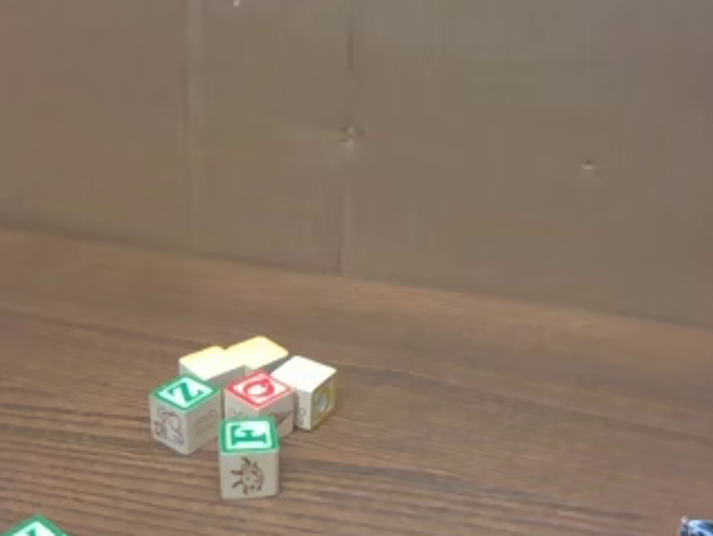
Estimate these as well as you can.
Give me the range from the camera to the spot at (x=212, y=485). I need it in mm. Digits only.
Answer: 387
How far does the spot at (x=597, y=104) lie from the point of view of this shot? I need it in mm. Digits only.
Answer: 559
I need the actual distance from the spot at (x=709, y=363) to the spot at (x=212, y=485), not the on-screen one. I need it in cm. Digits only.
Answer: 37.5
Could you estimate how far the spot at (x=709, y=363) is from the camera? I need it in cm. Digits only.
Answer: 54.7
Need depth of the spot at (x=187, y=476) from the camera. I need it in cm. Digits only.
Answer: 39.2
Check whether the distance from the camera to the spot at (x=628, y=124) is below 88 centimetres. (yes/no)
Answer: yes
